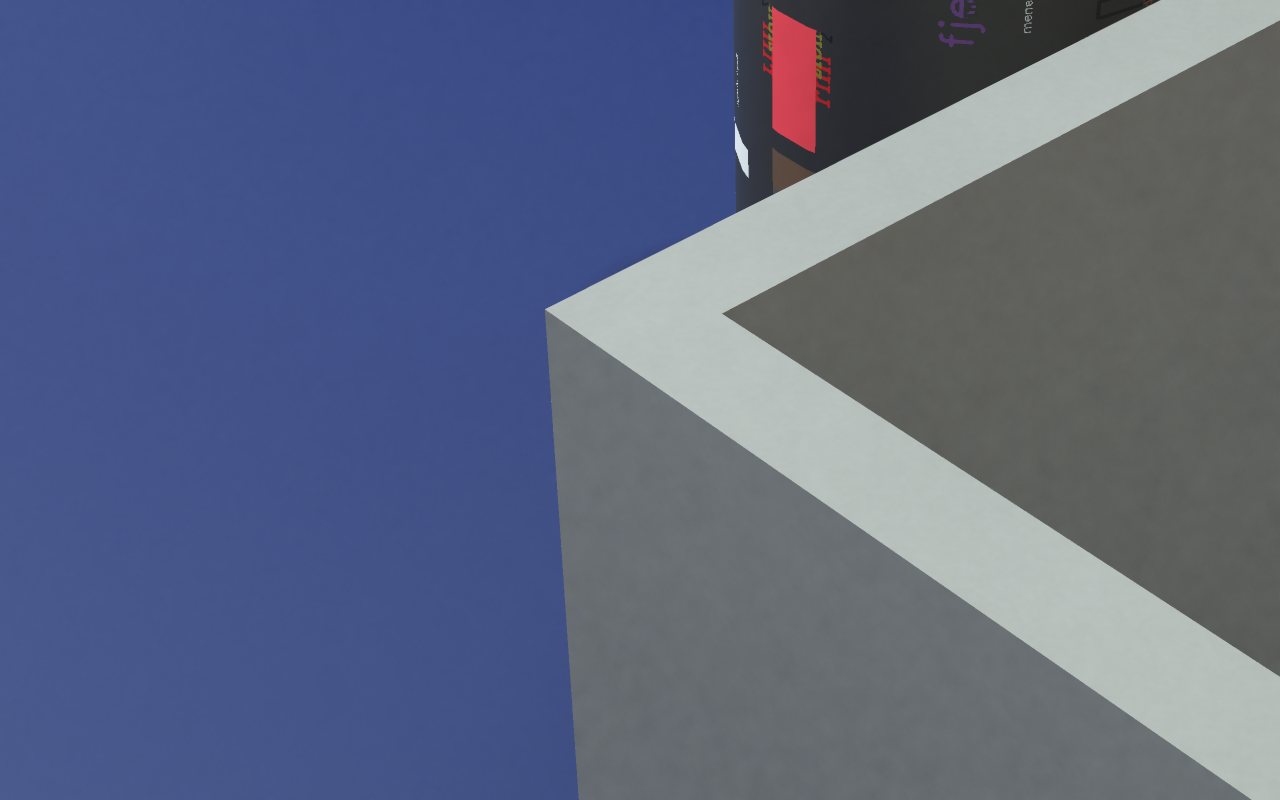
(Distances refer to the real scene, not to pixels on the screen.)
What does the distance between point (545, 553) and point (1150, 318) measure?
0.441 feet

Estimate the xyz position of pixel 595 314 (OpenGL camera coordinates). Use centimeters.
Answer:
(-0.4, 0.7, -22.4)

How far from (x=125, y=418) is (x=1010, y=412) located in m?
0.192

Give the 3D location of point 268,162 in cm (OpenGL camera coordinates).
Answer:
(-6.8, 4.3, -47.1)

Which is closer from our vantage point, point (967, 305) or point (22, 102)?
point (967, 305)

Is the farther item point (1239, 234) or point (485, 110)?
point (485, 110)

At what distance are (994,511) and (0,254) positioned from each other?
0.943ft

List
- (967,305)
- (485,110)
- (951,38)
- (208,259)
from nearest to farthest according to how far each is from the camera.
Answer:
(967,305) → (951,38) → (208,259) → (485,110)

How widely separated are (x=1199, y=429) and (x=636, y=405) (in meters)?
0.093

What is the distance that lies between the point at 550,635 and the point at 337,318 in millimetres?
88

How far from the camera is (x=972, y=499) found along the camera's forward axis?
0.203 m

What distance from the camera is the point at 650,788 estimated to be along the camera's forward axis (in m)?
0.248

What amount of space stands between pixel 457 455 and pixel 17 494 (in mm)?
68

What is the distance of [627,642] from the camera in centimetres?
23.9

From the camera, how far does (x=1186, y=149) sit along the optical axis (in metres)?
0.260

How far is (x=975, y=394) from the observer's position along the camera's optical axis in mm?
256

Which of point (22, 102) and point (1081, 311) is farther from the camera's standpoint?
point (22, 102)

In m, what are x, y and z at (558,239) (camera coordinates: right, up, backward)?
(-0.014, 0.028, -0.448)

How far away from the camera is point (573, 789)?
0.344m

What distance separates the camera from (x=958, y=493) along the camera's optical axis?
0.203 m

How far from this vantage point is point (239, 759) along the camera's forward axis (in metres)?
0.351

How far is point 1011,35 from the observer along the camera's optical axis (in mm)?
300

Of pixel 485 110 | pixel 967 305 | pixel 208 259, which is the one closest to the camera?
pixel 967 305
